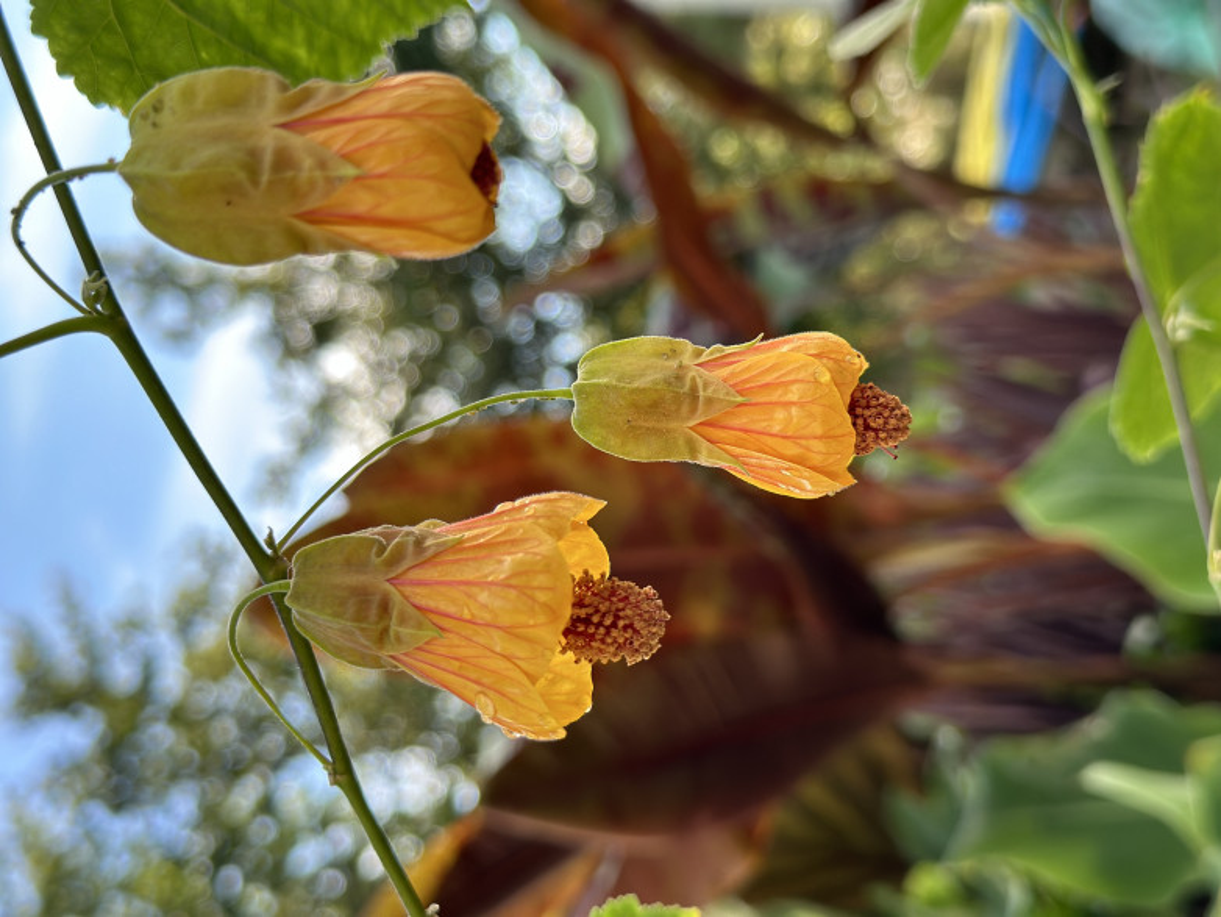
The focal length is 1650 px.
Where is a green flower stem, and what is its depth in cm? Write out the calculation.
Location: (408, 436)
Edges: (277, 542), (570, 389)
Apparent size = √((570 − 277)² + (542 − 389)²) = 331 px
Actual size ≈ 3.4 cm
Distance from the camera = focal length × actual size / apparent size = 1650 × 3.4 / 331 = 16.9 cm
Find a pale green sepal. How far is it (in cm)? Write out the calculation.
Location: (234, 164)
Edges: (131, 142), (359, 174)
Apparent size = √((359 − 131)² + (174 − 142)²) = 230 px
Actual size ≈ 2.6 cm
Distance from the camera = focal length × actual size / apparent size = 1650 × 2.6 / 230 = 18.7 cm
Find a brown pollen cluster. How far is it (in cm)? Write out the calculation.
Location: (614, 620)
Edges: (570, 620), (667, 620)
Apparent size = 667 − 570 = 97 px
Actual size ≈ 1.1 cm
Distance from the camera = focal length × actual size / apparent size = 1650 × 1.1 / 97 = 18.7 cm
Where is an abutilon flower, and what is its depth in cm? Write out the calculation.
Location: (313, 164)
Edges: (122, 161), (497, 167)
Apparent size = √((497 − 122)² + (167 − 161)²) = 375 px
Actual size ≈ 4.3 cm
Distance from the camera = focal length × actual size / apparent size = 1650 × 4.3 / 375 = 18.9 cm
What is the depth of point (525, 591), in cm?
17.3
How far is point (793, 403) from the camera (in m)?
0.181
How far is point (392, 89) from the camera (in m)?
0.189
